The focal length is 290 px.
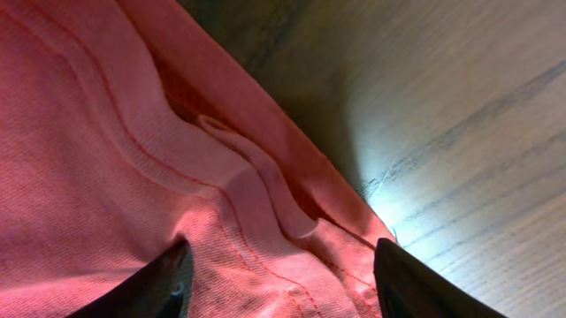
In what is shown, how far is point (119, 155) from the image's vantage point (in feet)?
0.251

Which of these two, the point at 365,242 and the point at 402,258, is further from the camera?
the point at 365,242

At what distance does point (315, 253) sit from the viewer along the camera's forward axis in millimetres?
100

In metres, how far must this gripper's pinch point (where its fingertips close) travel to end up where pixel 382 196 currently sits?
0.041

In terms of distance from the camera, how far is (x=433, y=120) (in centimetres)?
8.6

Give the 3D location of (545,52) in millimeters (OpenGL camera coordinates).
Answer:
(75, 30, -80)

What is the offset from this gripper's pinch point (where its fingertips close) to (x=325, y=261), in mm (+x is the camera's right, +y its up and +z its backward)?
(16, -2, -7)

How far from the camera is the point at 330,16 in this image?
2.74 inches

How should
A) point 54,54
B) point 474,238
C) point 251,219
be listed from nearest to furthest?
point 54,54 < point 251,219 < point 474,238

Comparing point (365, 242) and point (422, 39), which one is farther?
point (365, 242)

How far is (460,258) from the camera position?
118mm

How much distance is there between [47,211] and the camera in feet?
0.259

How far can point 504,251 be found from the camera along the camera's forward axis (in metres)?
0.119

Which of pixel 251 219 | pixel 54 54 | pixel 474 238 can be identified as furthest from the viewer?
pixel 474 238

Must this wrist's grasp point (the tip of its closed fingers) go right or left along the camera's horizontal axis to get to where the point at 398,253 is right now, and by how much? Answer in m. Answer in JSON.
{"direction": "right", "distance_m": 0.033}

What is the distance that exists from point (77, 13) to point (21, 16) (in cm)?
1.1

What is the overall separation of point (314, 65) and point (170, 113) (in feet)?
0.128

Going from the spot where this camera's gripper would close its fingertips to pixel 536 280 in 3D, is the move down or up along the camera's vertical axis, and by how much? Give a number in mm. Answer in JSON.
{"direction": "down", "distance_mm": 22}

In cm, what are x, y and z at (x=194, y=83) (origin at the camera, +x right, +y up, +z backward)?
(-2.2, 1.9, -7.3)

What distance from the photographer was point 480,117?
8.7 centimetres

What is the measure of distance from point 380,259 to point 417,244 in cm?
3.2

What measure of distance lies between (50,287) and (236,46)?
0.309 ft

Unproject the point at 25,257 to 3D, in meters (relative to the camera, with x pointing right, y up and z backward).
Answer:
(-0.075, -0.029, -0.083)

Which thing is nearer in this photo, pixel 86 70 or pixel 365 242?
pixel 86 70

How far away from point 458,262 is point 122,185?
0.428ft

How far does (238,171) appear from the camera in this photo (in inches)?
3.18

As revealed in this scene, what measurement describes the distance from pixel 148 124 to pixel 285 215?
0.155 feet
